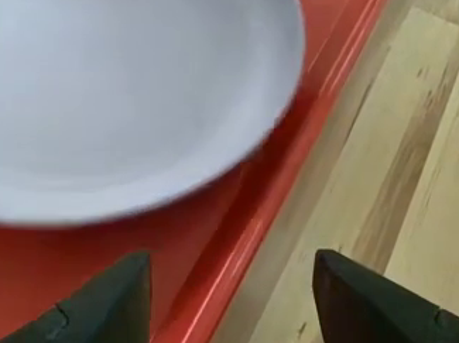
Prompt: Is the part of the bowl near <45, 76> lost if only the right half of the frame is kept?
Response: yes

Prompt: Want the bowl near <45, 76> farther from the image centre? Push it from which side, right or left?
Response: right

